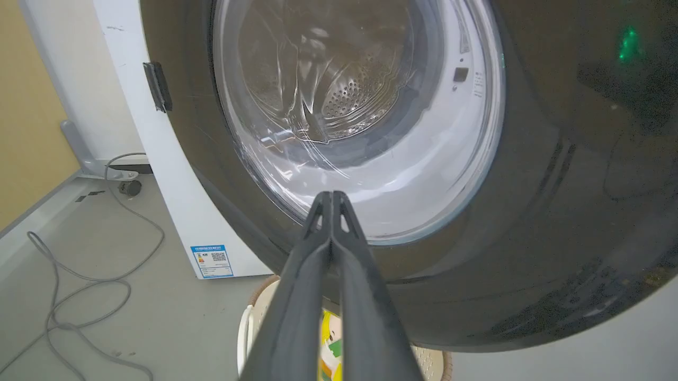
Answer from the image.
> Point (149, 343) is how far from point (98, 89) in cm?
The distance is about 78.9 cm.
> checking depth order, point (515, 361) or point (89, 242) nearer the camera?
Point (515, 361) is nearer the lens.
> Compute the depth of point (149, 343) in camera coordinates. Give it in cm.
49.8 cm, roughly.
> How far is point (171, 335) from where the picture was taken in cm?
51.4 cm or so.
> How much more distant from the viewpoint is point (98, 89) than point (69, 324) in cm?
Point (98, 89) sits 27.5 cm further back.
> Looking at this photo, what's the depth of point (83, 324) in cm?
It's 51.8 cm away.
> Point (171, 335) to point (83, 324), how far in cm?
About 20.0 cm.
